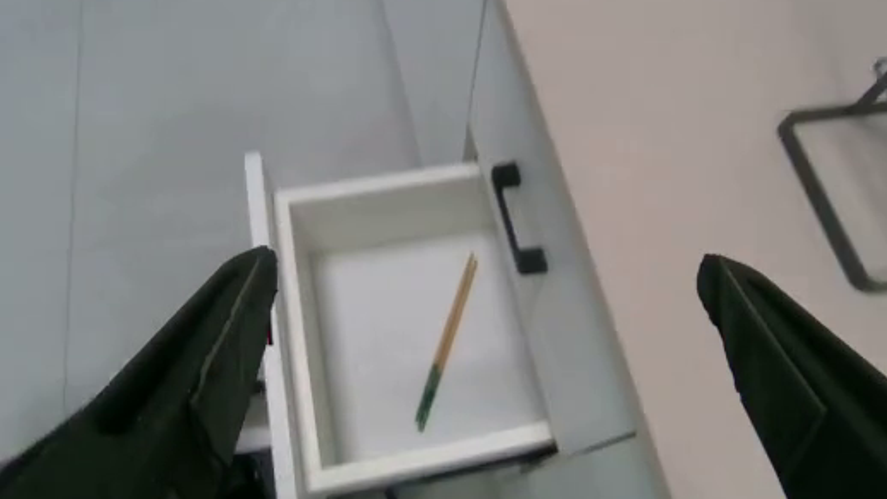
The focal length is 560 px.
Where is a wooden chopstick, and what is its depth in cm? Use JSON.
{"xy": [473, 263], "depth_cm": 74.5}
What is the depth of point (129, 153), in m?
1.22
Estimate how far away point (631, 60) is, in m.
0.37
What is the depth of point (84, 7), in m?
1.37
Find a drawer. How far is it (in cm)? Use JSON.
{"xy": [374, 239], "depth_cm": 72.5}
